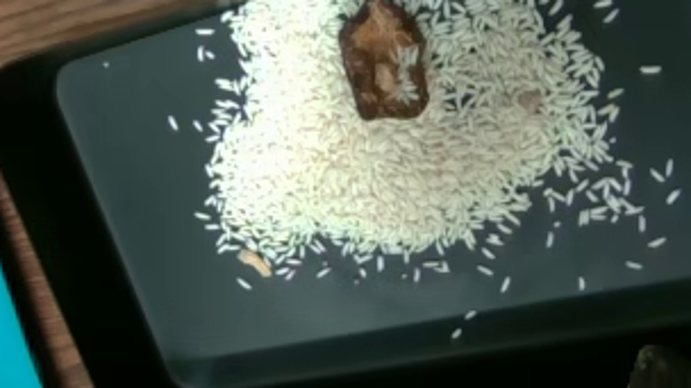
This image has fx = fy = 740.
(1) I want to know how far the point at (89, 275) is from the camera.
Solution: Roughly 316 mm from the viewpoint.
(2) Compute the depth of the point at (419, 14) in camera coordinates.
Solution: The camera is 269 mm from the point at (419, 14).
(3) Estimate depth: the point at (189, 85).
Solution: I'd say 290 mm.
